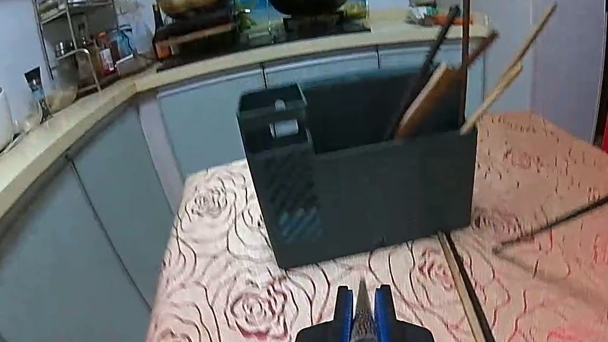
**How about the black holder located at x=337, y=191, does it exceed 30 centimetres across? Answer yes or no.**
no

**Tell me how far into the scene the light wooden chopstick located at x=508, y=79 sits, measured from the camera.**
About 28.3 centimetres.

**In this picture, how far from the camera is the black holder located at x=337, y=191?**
The camera is 31.8 centimetres from the black holder located at x=337, y=191.

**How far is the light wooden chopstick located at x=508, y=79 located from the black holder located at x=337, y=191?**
Around 18.0 centimetres.

